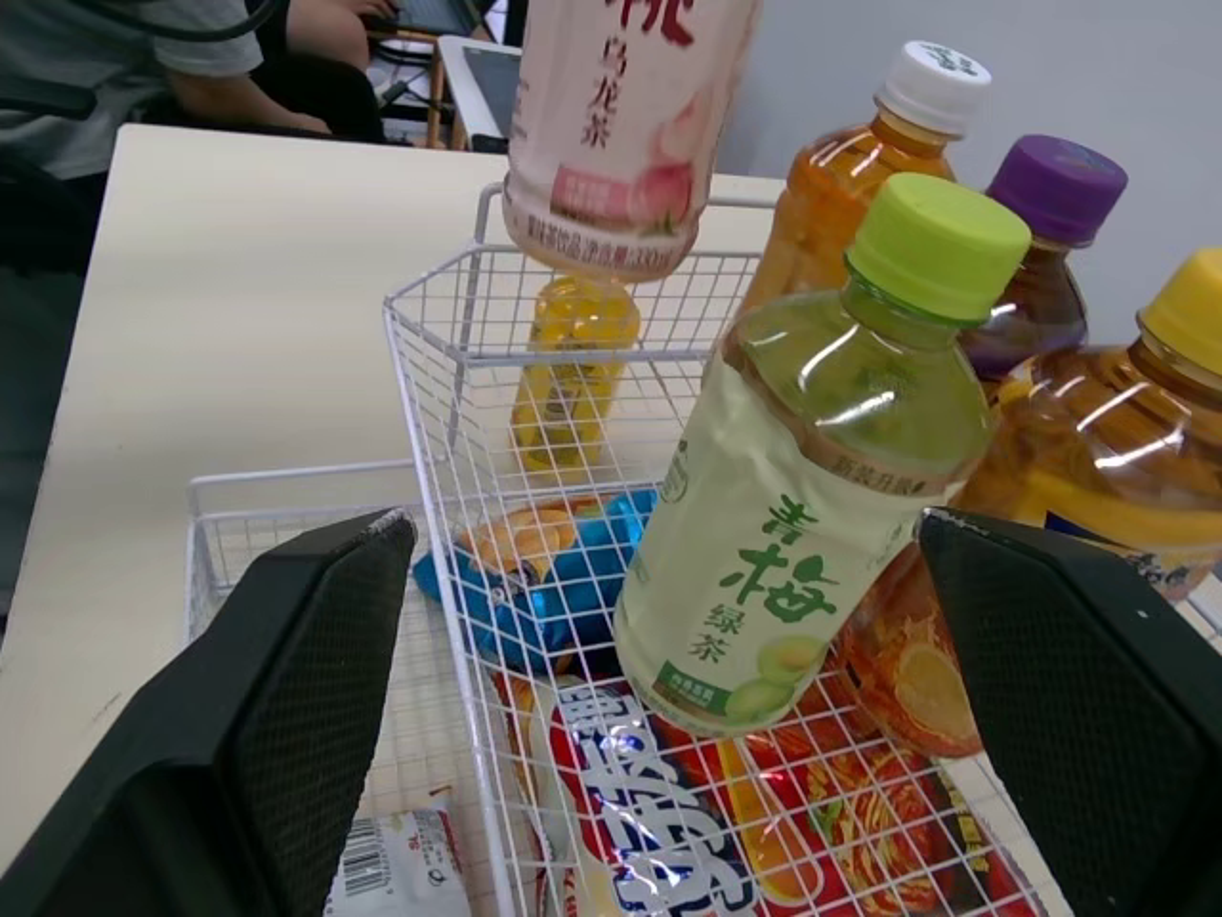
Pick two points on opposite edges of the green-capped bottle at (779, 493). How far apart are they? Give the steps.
Physical size ≈ 15.2 cm
Edge pixels: (634, 685), (999, 205)
Apparent size = √((999 - 634)² + (685 - 205)²) = 603 px
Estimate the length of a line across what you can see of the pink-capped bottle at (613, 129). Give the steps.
Physical size ≈ 5.8 cm
Edge pixels: (516, 115), (714, 144)
Apparent size = √((714 - 516)² + (144 - 115)²) = 200 px
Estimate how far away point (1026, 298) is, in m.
0.201
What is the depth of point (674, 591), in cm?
19.4
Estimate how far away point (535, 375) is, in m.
0.407
